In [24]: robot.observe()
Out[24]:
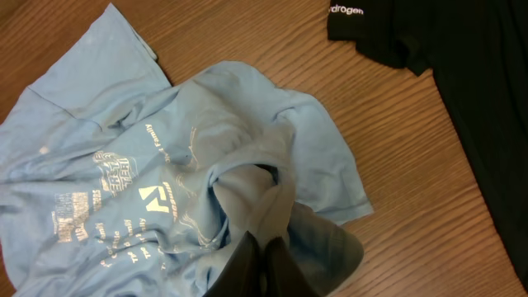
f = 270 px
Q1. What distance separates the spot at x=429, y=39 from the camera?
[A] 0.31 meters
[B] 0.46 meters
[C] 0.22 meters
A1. A

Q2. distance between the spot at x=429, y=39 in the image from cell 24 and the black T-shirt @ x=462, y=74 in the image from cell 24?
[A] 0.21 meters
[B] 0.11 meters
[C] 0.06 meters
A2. C

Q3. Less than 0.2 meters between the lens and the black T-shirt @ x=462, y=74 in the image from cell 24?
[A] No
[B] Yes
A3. A

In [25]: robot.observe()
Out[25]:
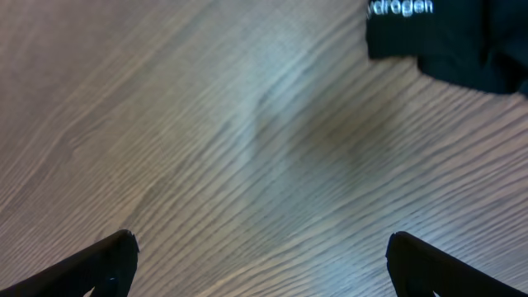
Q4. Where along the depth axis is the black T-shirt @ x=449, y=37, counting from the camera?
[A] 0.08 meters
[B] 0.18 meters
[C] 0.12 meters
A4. B

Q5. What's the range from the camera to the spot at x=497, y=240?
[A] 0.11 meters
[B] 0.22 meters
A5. B

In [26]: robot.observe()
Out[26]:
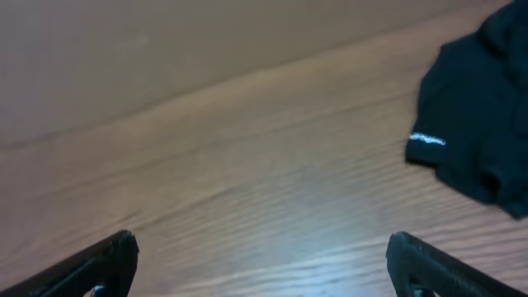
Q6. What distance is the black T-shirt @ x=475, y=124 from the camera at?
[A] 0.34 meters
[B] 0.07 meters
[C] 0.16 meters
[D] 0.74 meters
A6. A

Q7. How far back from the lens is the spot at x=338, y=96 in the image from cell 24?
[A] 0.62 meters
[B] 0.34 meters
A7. B

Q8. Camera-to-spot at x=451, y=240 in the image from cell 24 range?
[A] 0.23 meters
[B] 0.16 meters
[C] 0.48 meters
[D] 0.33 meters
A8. D

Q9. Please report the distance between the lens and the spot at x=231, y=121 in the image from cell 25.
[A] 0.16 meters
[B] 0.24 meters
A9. B

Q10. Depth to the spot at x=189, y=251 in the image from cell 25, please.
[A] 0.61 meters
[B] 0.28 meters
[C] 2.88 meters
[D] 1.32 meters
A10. B

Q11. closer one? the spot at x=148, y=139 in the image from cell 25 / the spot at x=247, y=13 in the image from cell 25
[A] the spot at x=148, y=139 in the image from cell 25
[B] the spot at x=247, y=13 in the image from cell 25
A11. B

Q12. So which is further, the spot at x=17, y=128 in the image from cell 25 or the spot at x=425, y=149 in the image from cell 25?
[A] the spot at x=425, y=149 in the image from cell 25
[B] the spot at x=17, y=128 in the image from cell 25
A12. B

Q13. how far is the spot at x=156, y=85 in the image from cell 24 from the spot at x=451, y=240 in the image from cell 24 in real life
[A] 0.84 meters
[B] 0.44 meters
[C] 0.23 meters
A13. B

